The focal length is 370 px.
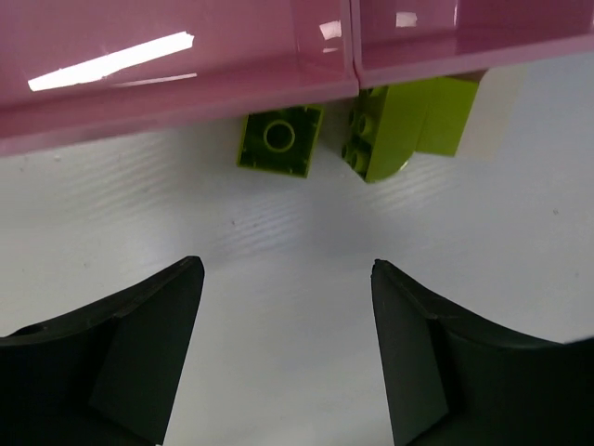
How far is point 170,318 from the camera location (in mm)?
115

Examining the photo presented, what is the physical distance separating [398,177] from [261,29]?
99mm

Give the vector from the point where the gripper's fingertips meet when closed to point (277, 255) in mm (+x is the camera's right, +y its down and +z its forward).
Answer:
(-5, 0, 54)

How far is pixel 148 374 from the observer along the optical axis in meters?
0.099

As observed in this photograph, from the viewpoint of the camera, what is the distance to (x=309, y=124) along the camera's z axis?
153mm

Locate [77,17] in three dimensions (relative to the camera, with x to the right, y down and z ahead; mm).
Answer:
(-84, -80, 138)

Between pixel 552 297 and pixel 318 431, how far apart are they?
0.200 meters

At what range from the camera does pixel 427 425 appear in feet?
0.271

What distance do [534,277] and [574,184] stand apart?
6.7 cm

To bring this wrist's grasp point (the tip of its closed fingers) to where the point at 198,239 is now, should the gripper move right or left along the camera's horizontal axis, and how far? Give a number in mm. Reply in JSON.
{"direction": "left", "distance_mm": 46}

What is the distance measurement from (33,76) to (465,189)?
0.213 m

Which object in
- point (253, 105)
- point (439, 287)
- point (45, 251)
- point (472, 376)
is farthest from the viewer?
point (439, 287)

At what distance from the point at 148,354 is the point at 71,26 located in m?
0.127

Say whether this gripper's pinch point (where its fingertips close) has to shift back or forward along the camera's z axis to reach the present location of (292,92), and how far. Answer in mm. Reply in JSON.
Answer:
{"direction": "back", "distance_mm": 53}

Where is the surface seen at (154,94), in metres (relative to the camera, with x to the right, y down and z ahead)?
(-0.050, -0.046, 0.127)

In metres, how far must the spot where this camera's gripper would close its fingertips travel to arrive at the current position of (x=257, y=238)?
0.050

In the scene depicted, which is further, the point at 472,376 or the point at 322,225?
the point at 322,225

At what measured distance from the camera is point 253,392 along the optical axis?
0.819ft

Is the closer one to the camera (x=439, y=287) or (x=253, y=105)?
(x=253, y=105)

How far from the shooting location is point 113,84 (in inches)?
5.92

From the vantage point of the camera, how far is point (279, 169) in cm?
15.8

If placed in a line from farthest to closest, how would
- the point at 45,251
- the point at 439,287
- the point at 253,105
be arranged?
the point at 439,287 > the point at 45,251 > the point at 253,105

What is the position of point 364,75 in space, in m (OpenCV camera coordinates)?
(0.018, -0.040, 0.097)

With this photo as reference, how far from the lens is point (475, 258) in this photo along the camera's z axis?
230mm

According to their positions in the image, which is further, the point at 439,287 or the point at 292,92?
the point at 439,287

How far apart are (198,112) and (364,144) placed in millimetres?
86

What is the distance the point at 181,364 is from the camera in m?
0.127
